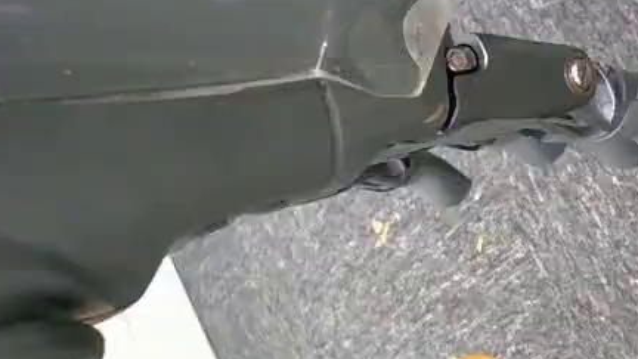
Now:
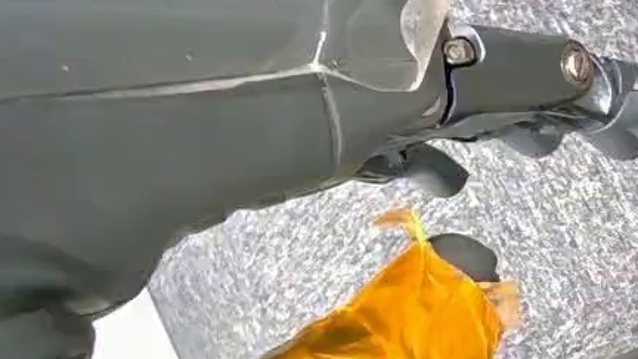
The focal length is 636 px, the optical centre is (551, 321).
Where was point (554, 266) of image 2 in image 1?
[627, 344]
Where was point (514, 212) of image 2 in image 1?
[586, 286]
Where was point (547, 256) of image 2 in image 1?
[619, 333]
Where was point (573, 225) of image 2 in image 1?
out of view
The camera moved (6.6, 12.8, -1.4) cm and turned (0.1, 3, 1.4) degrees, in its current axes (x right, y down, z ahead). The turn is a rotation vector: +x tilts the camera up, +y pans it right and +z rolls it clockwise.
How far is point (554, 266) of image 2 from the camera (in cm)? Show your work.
In image 1: (627, 344)
Lens distortion: small
Corrected for the turn = (627, 344) rotated by (-0.1, -3, -1.4) degrees = (594, 344)
Shift in y = 344 - 266 = 78 px
Pixels from centre = 344 - 321 = 23 px
Depth = (focal length * move down - pixels from centre * move ahead) / shift = (636 * 12.8 - 23 * (-1.4)) / 78 = (8140.8 - (-32.2)) / 78 = 8173 / 78 = 104.8 cm
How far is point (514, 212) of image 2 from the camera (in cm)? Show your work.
In image 1: (586, 286)
Lens distortion: small
Corrected for the turn = (586, 286) rotated by (-0.1, -3, -1.4) degrees = (552, 287)
Shift in y = 287 - 212 = 75 px
Pixels from centre = 287 - 321 = -34 px
Depth = (focal length * move down - pixels from centre * move ahead) / shift = (636 * 12.8 - (-34) * (-1.4)) / 75 = (8140.8 - 47.6) / 75 = 8093.2 / 75 = 107.9 cm
